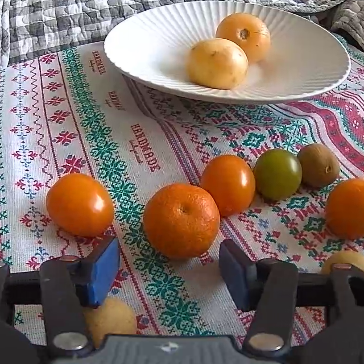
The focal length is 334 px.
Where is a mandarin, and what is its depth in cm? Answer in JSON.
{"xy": [181, 221], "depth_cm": 15.0}
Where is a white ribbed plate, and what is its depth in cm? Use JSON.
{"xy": [313, 73], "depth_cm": 25.3}
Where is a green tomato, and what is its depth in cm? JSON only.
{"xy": [277, 174], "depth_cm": 18.3}
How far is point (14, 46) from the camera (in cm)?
31.7
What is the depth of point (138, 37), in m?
0.295
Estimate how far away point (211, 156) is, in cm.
21.0
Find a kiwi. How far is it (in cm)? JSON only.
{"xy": [318, 165], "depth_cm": 18.8}
